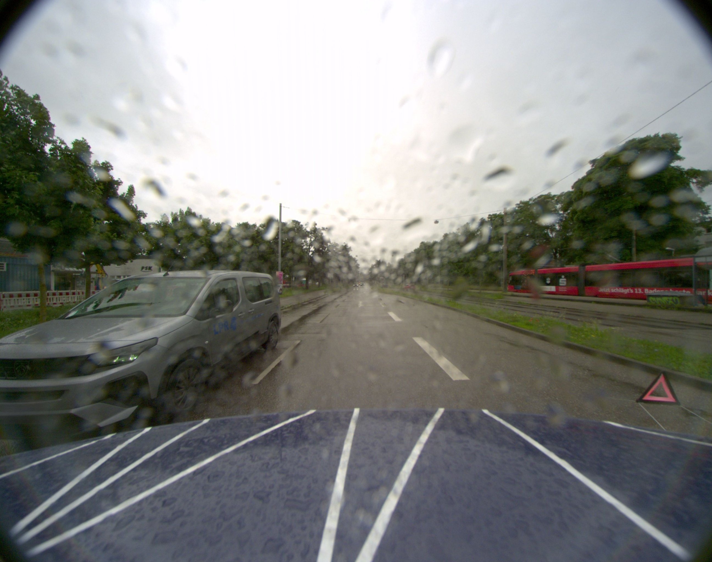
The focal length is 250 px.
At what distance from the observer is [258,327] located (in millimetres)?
4994

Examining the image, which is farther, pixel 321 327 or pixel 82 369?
pixel 321 327

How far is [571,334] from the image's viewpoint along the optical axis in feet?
20.6

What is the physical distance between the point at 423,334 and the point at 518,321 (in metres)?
3.39

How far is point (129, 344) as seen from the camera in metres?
2.61

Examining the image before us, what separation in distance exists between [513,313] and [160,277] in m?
51.5

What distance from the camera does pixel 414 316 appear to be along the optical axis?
11.6 m

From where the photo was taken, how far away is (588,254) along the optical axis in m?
36.5

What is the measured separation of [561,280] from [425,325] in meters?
27.5

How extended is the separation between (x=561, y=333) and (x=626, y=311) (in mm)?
12203

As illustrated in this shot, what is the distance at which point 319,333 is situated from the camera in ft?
27.2

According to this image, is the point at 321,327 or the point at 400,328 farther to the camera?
the point at 321,327

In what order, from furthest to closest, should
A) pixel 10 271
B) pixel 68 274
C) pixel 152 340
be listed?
1. pixel 68 274
2. pixel 10 271
3. pixel 152 340

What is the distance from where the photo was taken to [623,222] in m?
29.1

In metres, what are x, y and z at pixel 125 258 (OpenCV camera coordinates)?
(-15.47, -1.69, 16.68)

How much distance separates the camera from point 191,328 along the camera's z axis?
323 centimetres

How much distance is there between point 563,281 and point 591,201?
13.1 metres

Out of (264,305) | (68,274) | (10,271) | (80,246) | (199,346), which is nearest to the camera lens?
(199,346)

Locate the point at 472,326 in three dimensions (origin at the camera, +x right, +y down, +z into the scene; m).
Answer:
(4.09, 1.54, 8.89)

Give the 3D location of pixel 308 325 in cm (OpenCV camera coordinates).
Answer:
(-196, 166, 1000)

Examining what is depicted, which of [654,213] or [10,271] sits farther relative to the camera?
[654,213]

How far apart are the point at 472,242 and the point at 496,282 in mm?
15067

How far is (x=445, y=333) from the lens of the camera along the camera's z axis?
789 cm
